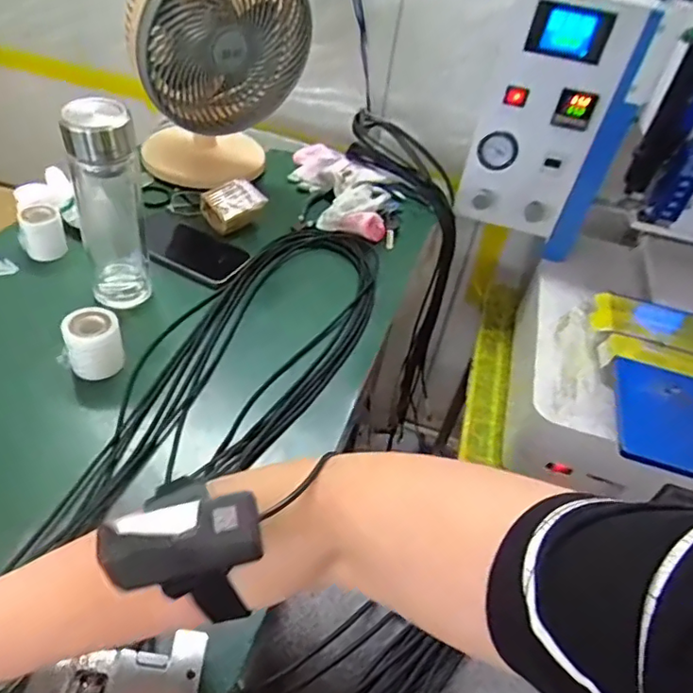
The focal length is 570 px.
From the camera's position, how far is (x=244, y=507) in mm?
263

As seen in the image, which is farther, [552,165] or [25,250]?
[552,165]

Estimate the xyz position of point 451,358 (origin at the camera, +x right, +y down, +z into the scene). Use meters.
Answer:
(0.238, 0.028, 1.301)

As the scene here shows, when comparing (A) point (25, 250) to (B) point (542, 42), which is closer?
(A) point (25, 250)

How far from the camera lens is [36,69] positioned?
1.326 meters

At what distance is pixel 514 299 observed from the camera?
3.383 ft

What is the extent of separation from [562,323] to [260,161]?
0.514 meters

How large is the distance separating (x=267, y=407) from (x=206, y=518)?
29.9 centimetres

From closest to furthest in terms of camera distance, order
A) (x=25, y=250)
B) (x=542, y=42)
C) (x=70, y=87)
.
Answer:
(x=25, y=250), (x=542, y=42), (x=70, y=87)

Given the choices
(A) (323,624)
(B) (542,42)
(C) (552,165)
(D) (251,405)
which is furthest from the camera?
(C) (552,165)

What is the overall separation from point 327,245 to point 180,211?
212mm

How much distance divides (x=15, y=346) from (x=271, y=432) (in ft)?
1.127

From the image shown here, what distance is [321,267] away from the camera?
0.717m

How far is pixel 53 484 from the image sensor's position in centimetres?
63.8

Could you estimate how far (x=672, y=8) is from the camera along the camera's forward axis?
2.397 feet

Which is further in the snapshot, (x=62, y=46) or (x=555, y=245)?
(x=62, y=46)

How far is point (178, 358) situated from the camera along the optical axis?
59.1 cm

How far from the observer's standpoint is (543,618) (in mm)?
213

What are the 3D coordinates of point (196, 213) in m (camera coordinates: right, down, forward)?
(-0.206, -0.182, 0.778)

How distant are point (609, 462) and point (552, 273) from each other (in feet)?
1.169

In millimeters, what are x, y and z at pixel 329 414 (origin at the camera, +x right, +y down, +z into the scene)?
(-18, 71, 579)

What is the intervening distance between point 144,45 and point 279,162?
0.305 metres

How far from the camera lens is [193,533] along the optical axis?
9.81 inches
